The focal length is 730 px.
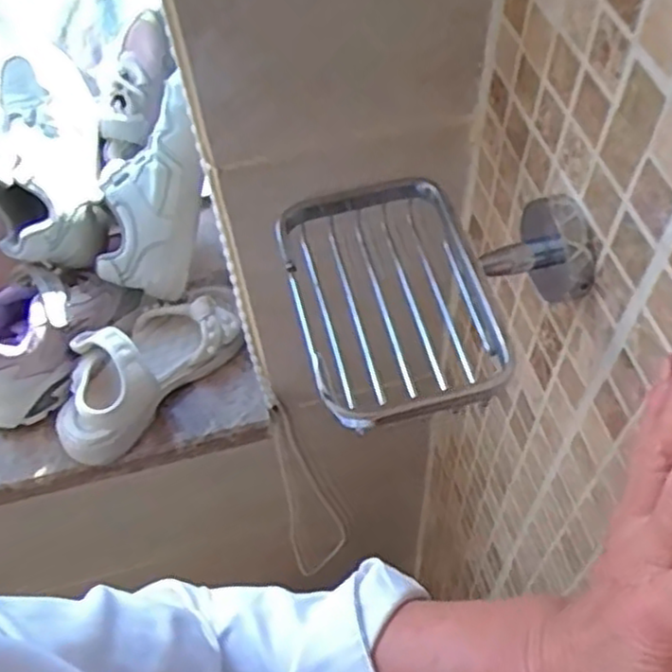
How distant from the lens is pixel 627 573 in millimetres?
272

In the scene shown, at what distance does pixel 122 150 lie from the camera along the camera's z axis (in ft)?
2.09

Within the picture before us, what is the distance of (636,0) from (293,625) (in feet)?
1.06

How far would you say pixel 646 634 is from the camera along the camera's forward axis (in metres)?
0.26

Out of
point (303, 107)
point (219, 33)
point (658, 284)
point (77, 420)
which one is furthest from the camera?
point (77, 420)

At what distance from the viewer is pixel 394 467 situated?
2.785 feet

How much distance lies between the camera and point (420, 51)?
0.40m

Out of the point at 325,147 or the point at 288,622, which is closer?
the point at 288,622

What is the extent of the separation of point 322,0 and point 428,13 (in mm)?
57

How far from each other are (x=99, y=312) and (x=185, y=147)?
16.5 cm

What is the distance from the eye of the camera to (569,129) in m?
0.34

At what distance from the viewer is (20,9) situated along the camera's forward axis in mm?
759

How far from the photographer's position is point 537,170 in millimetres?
386

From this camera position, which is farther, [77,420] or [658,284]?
[77,420]

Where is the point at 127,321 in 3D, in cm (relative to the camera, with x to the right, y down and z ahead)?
(-18.7, -1.3, 65.2)

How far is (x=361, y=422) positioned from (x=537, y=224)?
0.452 ft

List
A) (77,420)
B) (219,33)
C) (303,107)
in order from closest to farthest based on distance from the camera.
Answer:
1. (219,33)
2. (303,107)
3. (77,420)

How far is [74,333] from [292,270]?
0.32 metres

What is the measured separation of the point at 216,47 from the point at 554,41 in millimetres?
165

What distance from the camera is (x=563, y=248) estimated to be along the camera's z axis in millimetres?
353

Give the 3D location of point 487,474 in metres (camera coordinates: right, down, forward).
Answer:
(0.126, 0.115, 0.605)

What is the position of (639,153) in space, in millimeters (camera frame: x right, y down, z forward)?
(120, -72, 288)
